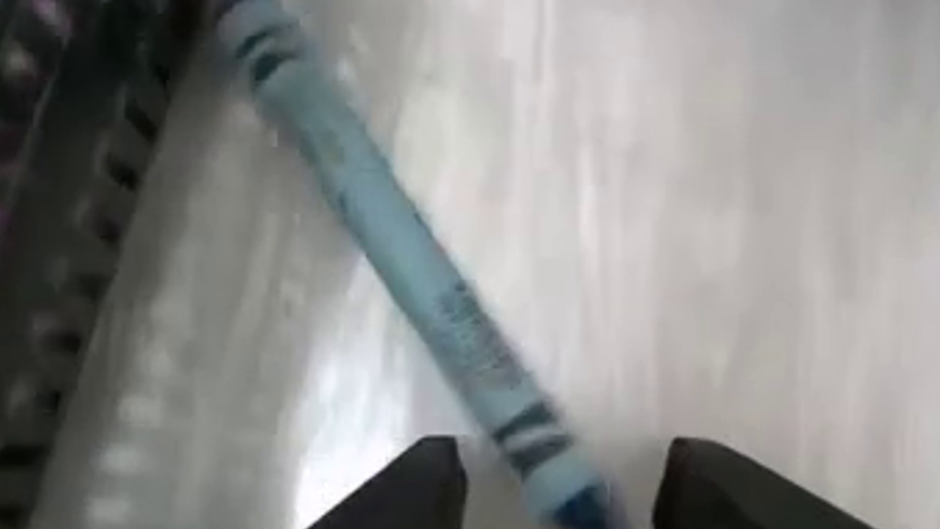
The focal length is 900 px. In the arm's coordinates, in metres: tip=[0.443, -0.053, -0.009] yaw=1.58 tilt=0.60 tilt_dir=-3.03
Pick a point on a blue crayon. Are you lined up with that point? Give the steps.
Blue crayon: pixel (456, 342)
Where the gripper would land if it went straight down: (568, 476)
Gap right in the image ≈ -0.014 m
Gap up in the image ≈ 0.015 m
Image right, in the arm's axes = (cos(yaw), sin(yaw)) = (cos(1.58), sin(1.58)) = (-0.009, 1.000)
Image up, in the arm's axes = (-sin(yaw), cos(yaw)) = (-1.000, -0.009)
Move = gap right * image right + gap up * image up = -0.014 * (-0.009, 1.000) + 0.015 * (-1.000, -0.009) = (-0.015, -0.014) m
Goal = tip + move = (0.443, -0.053) + (-0.015, -0.014) = (0.428, -0.067) m
Distance to move = sqrt((-0.015)^2 + (-0.014)^2) = 0.021 m
Lined up (within 0.02 m)? 0.021 >= 0.02, so no
